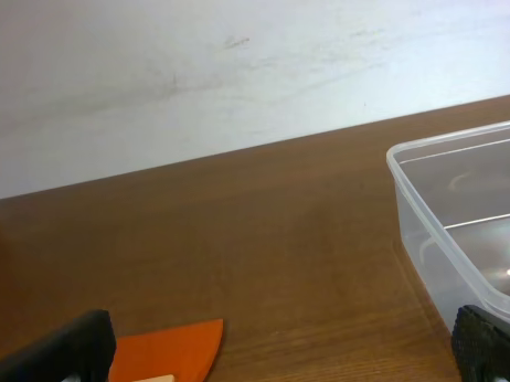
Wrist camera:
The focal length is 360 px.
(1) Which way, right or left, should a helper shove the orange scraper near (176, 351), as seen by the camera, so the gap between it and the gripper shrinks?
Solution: right
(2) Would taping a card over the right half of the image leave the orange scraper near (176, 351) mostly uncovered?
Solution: yes
